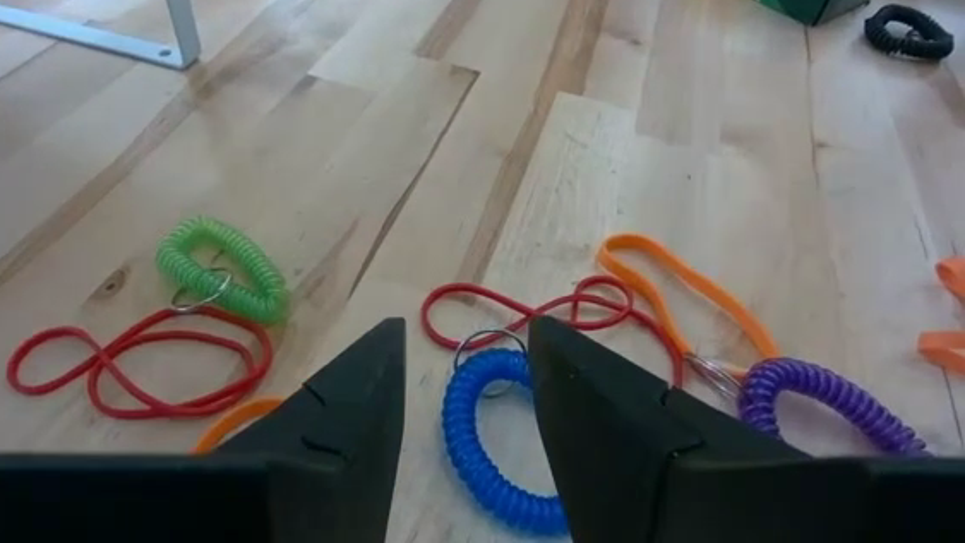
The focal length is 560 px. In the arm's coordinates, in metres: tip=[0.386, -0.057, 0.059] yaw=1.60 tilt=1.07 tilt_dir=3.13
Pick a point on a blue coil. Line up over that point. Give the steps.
Blue coil: at (532, 511)
Where the gripper would land: (439, 471)
Error right in the image ≈ 0.026 m
Error up in the image ≈ -0.013 m
Image right, in the arm's axes = (cos(yaw), sin(yaw)) = (cos(1.60), sin(1.60)) = (-0.029, 1.000)
Image up, in the arm's axes = (-sin(yaw), cos(yaw)) = (-1.000, -0.029)
Move = error right × image right + error up × image up = 0.026 × (-0.029, 1.000) + (-0.013) × (-1.000, -0.029) = (0.012, 0.026) m
New position = tip + move = (0.386, -0.057) + (0.012, 0.026) = (0.398, -0.031) m
Length of the move = √(0.012² + 0.026²) = 0.029 m
Lined up to begin with (within 0.02 m)? 0.029 ≥ 0.02, so no
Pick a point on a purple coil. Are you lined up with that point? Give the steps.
Purple coil: at (777, 374)
Where the gripper would land: (439, 471)
Error right in the image ≈ 0.110 m
Error up in the image ≈ 0.028 m
Image right, in the arm's axes = (cos(yaw), sin(yaw)) = (cos(1.60), sin(1.60)) = (-0.029, 1.000)
Image up, in the arm's axes = (-sin(yaw), cos(yaw)) = (-1.000, -0.029)
Move = error right × image right + error up × image up = 0.110 × (-0.029, 1.000) + 0.028 × (-1.000, -0.029) = (-0.031, 0.109) m
New position = tip + move = (0.386, -0.057) + (-0.031, 0.109) = (0.355, 0.052) m
Length of the move = √((-0.031)² + 0.109²) = 0.113 m
Lined up (within 0.02 m)? 0.113 ≥ 0.02, so no
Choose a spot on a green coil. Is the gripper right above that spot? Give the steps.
Green coil: at (257, 302)
Where the gripper would land: (439, 471)
Error right in the image ≈ -0.063 m
Error up in the image ≈ 0.057 m
Image right, in the arm's axes = (cos(yaw), sin(yaw)) = (cos(1.60), sin(1.60)) = (-0.029, 1.000)
Image up, in the arm's axes = (-sin(yaw), cos(yaw)) = (-1.000, -0.029)
Move = error right × image right + error up × image up = -0.063 × (-0.029, 1.000) + 0.057 × (-1.000, -0.029) = (-0.055, -0.065) m
New position = tip + move = (0.386, -0.057) + (-0.055, -0.065) = (0.331, -0.122) m
Length of the move = √((-0.055)² + (-0.065)²) = 0.085 m
Lined up (within 0.02 m)? 0.085 ≥ 0.02, so no
